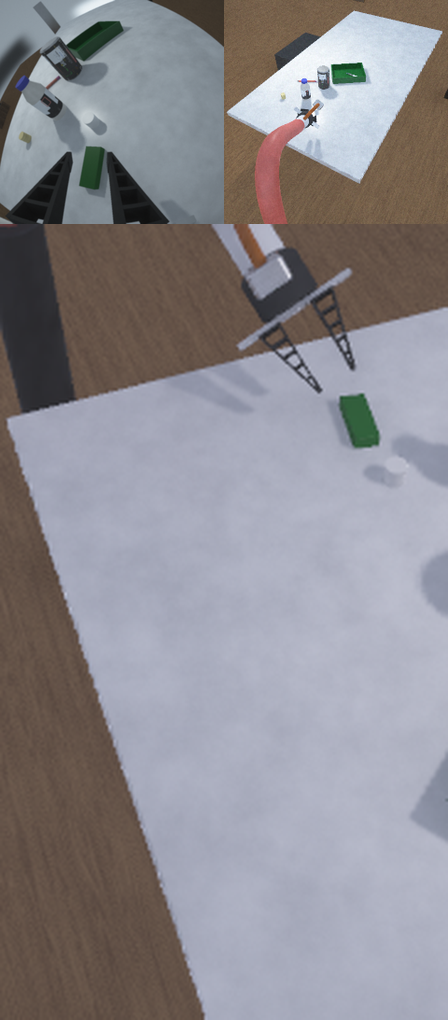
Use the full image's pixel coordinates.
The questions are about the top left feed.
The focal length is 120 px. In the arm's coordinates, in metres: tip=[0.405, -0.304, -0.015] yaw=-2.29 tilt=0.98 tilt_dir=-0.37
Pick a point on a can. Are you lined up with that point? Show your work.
Can: pixel (61, 58)
Going straight down, the gripper lands at: (114, 166)
Gap right in the image ~ -0.090 m
Gap up in the image ~ 0.243 m
Image right, in the arm's axes = (cos(yaw), sin(yaw)) = (cos(-2.29), sin(-2.29)) = (-0.659, -0.752)
Image up, in the arm's axes = (-sin(yaw), cos(yaw)) = (0.752, -0.659)
Move = gap right * image right + gap up * image up = -0.090 * (-0.659, -0.752) + 0.243 * (0.752, -0.659) = (0.242, -0.092) m
Target = tip + move = (0.405, -0.304) + (0.242, -0.092) = (0.647, -0.396) m
Distance to move = sqrt(0.242**2 + (-0.092)**2) = 0.259 m
Lined up (within 0.02 m)? 0.259 >= 0.02, so no
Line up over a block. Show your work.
Block: pixel (92, 167)
Going straight down, the gripper lands at: (114, 166)
Gap right in the image ~ -0.031 m
Gap up in the image ~ -0.002 m
Image right, in the arm's axes = (cos(yaw), sin(yaw)) = (cos(-2.29), sin(-2.29)) = (-0.659, -0.752)
Image up, in the arm's axes = (-sin(yaw), cos(yaw)) = (0.752, -0.659)
Move = gap right * image right + gap up * image up = -0.031 * (-0.659, -0.752) + (-0.002) * (0.752, -0.659) = (0.019, 0.025) m
Target = tip + move = (0.405, -0.304) + (0.019, 0.025) = (0.424, -0.279) m
Distance to move = sqrt(0.019**2 + 0.025**2) = 0.031 m
Already lined up (within 0.02 m)? 0.031 >= 0.02, so no
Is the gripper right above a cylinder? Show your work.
Cylinder: pixel (24, 137)
Going straight down, the gripper lands at: (114, 166)
Gap right in the image ~ -0.233 m
Gap up in the image ~ 0.075 m
Image right, in the arm's axes = (cos(yaw), sin(yaw)) = (cos(-2.29), sin(-2.29)) = (-0.659, -0.752)
Image up, in the arm's axes = (-sin(yaw), cos(yaw)) = (0.752, -0.659)
Move = gap right * image right + gap up * image up = -0.233 * (-0.659, -0.752) + 0.075 * (0.752, -0.659) = (0.210, 0.126) m
Target = tip + move = (0.405, -0.304) + (0.210, 0.126) = (0.615, -0.178) m
Distance to move = sqrt(0.210**2 + 0.126**2) = 0.245 m
Lined up (within 0.02 m)? 0.245 >= 0.02, so no
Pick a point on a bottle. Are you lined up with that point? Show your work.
Bottle: pixel (41, 98)
Going straight down, the gripper lands at: (114, 166)
Gap right in the image ~ -0.116 m
Gap up in the image ~ 0.123 m
Image right, in the arm's axes = (cos(yaw), sin(yaw)) = (cos(-2.29), sin(-2.29)) = (-0.659, -0.752)
Image up, in the arm's axes = (-sin(yaw), cos(yaw)) = (0.752, -0.659)
Move = gap right * image right + gap up * image up = -0.116 * (-0.659, -0.752) + 0.123 * (0.752, -0.659) = (0.169, 0.006) m
Target = tip + move = (0.405, -0.304) + (0.169, 0.006) = (0.574, -0.298) m
Distance to move = sqrt(0.169**2 + 0.006**2) = 0.169 m
Lined up (within 0.02 m)? 0.169 >= 0.02, so no
